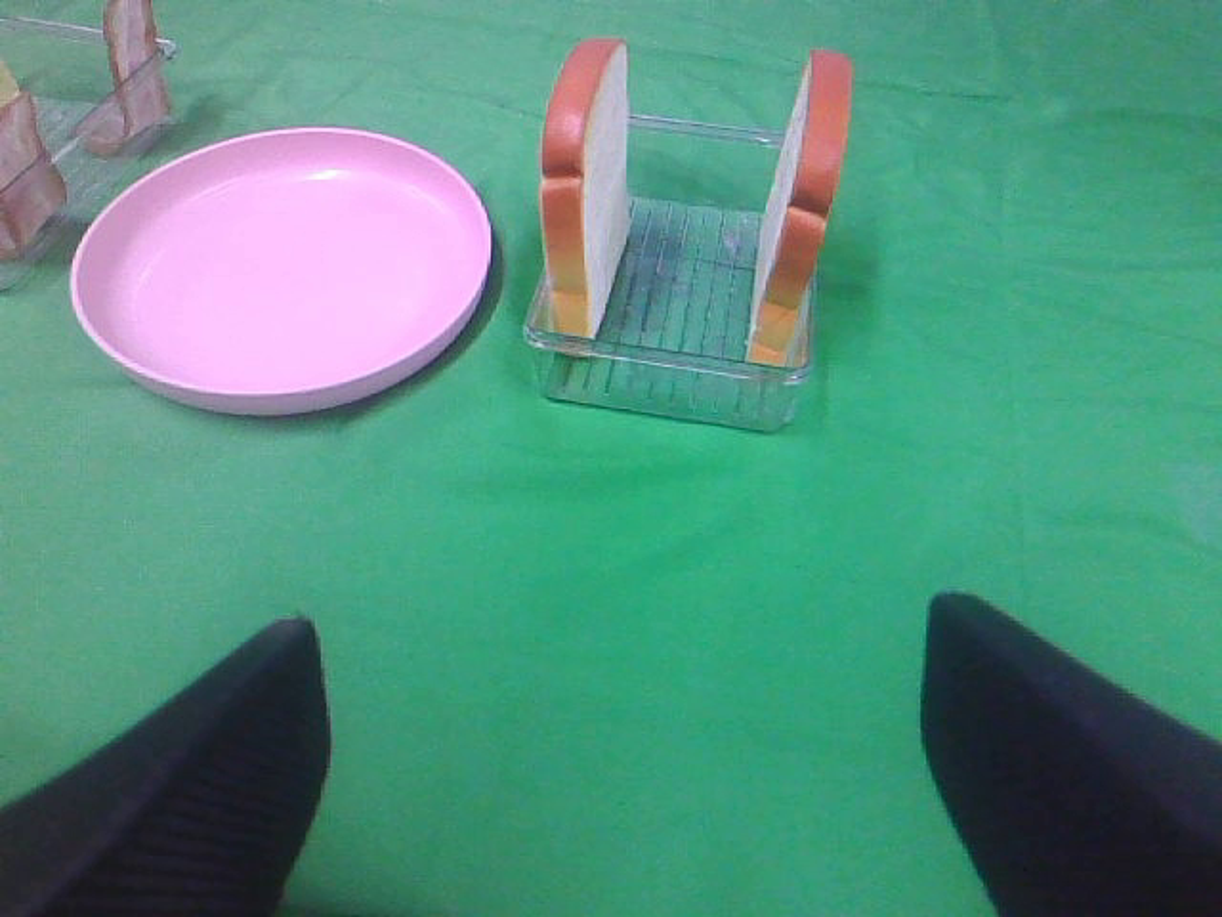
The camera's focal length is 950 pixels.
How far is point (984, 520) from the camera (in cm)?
43.0
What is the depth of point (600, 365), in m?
0.44
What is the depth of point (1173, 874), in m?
0.07
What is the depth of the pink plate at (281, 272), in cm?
46.6
